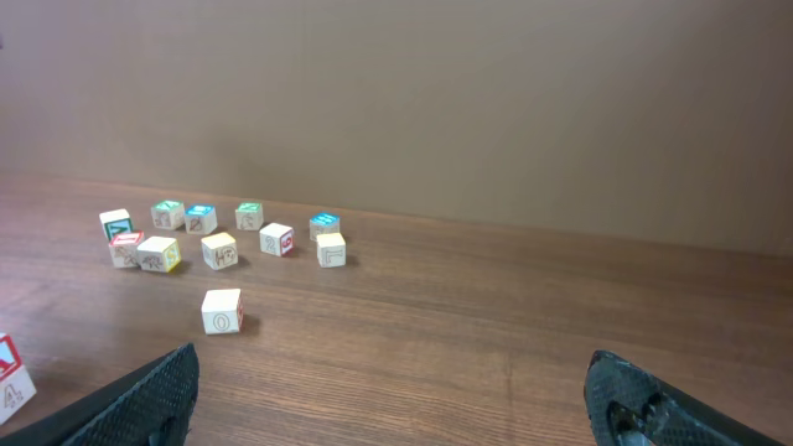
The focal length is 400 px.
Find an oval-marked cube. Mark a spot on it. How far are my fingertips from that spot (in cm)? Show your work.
Where the fingertips would meet: pixel (391, 369), depth ≈ 9.5 cm
Oval-marked cube: pixel (221, 307), depth ≈ 35.9 cm
Ahead = object depth − fingertip depth = 35.9 − 9.5 = 26.4 cm
Right of the fingertips ≈ -15.3 cm
Down from the fingertips ≈ 4.2 cm
Total distance = √(ahead² + right² + down²) = √(26.4² + (-15.3)² + 4.2²) = 30.8 cm
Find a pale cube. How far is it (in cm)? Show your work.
Position in the image: (331, 247)
Opposite edges: (331, 234), (331, 266)
Size in the image = 266 − 234 = 32 px
Real size ≈ 3.9 cm
Depth = focal length × real size / size in the image = 400 × 3.9 / 32 = 48.8 cm
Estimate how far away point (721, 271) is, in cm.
52.7
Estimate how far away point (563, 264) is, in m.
0.52
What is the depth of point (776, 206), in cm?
55.7
